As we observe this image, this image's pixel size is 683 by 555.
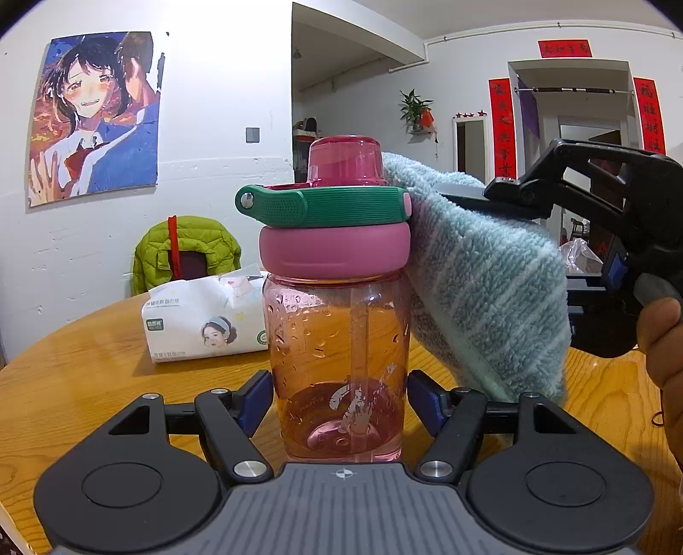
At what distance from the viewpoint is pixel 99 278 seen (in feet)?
3.77

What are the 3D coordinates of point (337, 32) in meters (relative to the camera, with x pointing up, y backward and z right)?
(2.135, -1.895, -0.067)

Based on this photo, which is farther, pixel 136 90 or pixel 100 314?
pixel 136 90

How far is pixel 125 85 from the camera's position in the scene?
0.97m

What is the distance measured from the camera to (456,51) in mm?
2164

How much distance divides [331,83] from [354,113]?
61.2 centimetres

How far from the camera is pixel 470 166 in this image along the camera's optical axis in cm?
249.6

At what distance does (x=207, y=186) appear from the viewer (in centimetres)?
144.3

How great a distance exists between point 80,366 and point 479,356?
0.44 m

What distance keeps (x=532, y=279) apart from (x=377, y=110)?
11.444 feet

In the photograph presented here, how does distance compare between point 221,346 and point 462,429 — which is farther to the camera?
point 221,346

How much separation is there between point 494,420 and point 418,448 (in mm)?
116

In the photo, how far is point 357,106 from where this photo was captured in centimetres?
312.0

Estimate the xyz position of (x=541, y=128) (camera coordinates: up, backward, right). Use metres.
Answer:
(1.942, -2.754, 2.231)

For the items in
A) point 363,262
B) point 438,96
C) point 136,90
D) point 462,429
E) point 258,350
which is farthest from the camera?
point 438,96

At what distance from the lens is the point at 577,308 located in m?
0.15

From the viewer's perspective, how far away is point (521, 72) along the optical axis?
2012mm

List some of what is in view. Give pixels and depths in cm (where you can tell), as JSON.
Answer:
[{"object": "green jacket", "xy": [198, 233], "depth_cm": 131.2}, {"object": "clear plastic bag", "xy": [580, 255]}, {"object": "towel", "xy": [483, 282], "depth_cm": 11.0}, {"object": "clear pink water bottle", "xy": [336, 342]}, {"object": "white tissue pack", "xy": [205, 324], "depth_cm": 31.8}, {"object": "wooden table", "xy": [85, 376], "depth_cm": 27.4}]
